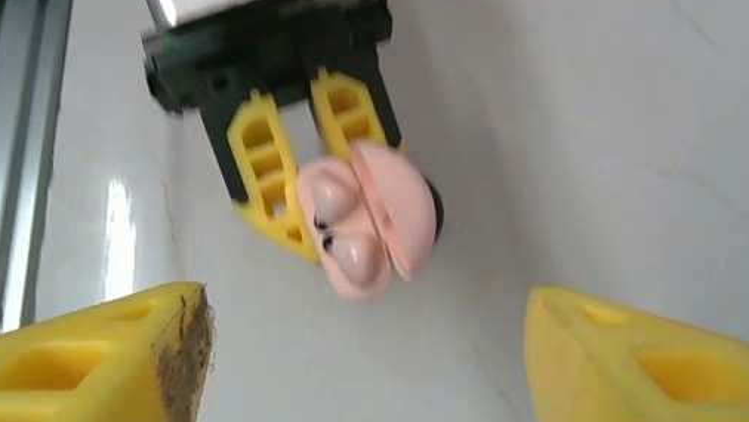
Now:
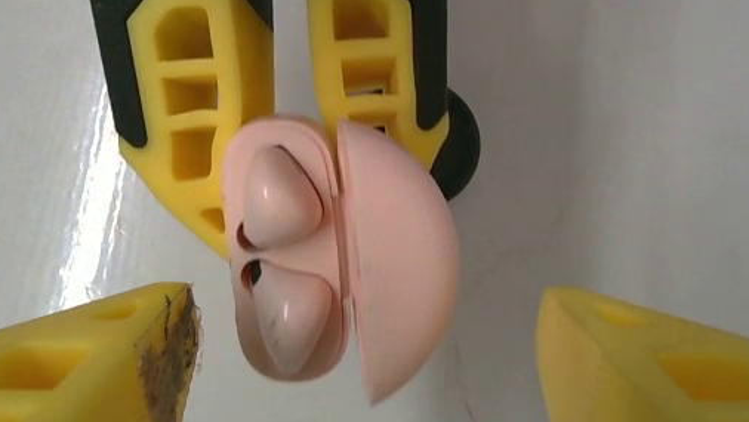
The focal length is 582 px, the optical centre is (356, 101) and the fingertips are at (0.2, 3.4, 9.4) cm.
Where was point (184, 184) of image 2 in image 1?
[274, 219]
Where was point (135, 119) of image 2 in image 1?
[240, 188]
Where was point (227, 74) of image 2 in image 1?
[284, 148]
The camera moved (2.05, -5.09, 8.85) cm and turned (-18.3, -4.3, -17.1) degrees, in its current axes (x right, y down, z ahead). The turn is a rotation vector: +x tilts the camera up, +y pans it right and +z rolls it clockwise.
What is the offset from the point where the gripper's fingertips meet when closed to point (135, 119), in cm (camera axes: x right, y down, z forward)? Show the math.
Same point in image 1: (240, 188)
Lens distortion: small
Without the rotation = (240, 188) rotated by (18.3, 4.3, 17.1) degrees = (291, -28)
Disparity in x = 291 - 135 = 156 px
Pixels from centre = 291 - 356 = -65 px
Depth = (focal length × move right - pixels from centre × move ahead) / disparity = (582 × 2.05 - (-65) × 8.85) / 156 = (1193.1 - (-575.25)) / 156 = 1768.35 / 156 = 11.3 cm
Right of the camera = (x - centre x) × depth / focal length = (135 - 356) × 11.3 / 582 = -4.3 cm
Down from the camera = (y - centre y) × depth / focal length = (119 - 101) × 11.3 / 582 = 0.3 cm
Offset = (right, down, depth) - fingertips = (-4.3, 0.3, 11.3) - (0.2, 3.4, 9.4) = (-4.5, -3.1, 1.9) cm
Between the fingers? no
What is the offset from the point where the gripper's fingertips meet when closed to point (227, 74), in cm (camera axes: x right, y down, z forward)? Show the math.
Same point in image 1: (284, 148)
Lens distortion: small
Without the rotation = (284, 148) rotated by (18.3, 4.3, 17.1) degrees = (344, -55)
Disparity in y = -55 - 74 = -129 px
Pixels from centre = -55 - 101 = -156 px
Depth = (focal length × move down - pixels from centre × move ahead) / disparity = (582 × (-5.09) - (-156) × 8.85) / (-129) = (-2962.38 - (-1380.6)) / (-129) = -1581.78 / (-129) = 12.3 cm
Right of the camera = (x - centre x) × depth / focal length = (227 - 356) × 12.3 / 582 = -2.7 cm
Down from the camera = (y - centre y) × depth / focal length = (74 - 101) × 12.3 / 582 = -0.6 cm
Offset = (right, down, depth) - fingertips = (-2.7, -0.6, 12.3) - (0.2, 3.4, 9.4) = (-2.9, -4.0, 2.9) cm
Between the fingers? no
